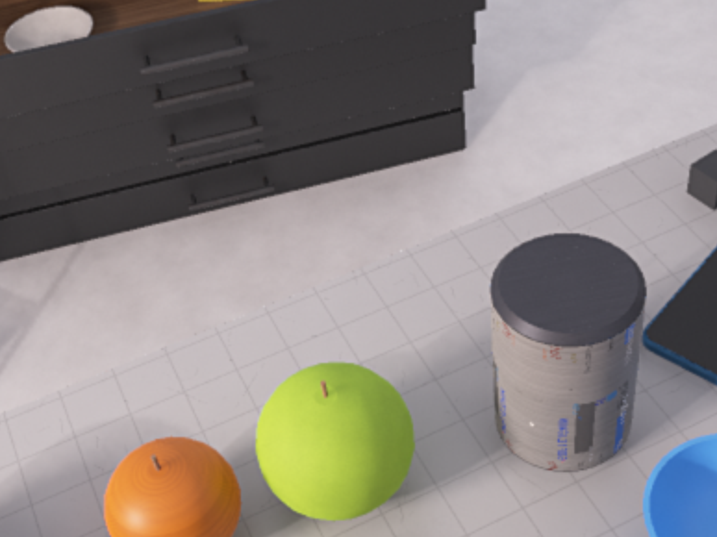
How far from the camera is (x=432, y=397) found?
2.032 feet

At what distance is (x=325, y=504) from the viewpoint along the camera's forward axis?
530 millimetres

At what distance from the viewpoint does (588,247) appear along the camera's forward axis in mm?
535

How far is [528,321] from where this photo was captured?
50.6 cm

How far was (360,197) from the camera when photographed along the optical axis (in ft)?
6.324

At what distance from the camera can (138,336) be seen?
1.755m

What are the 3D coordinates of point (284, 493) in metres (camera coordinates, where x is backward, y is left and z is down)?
(-0.538, 0.036, 0.110)

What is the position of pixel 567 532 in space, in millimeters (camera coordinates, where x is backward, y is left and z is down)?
(-549, -106, 133)

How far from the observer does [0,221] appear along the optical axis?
1845 mm

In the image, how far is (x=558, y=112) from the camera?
203.3 centimetres

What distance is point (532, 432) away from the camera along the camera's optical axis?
0.554 metres
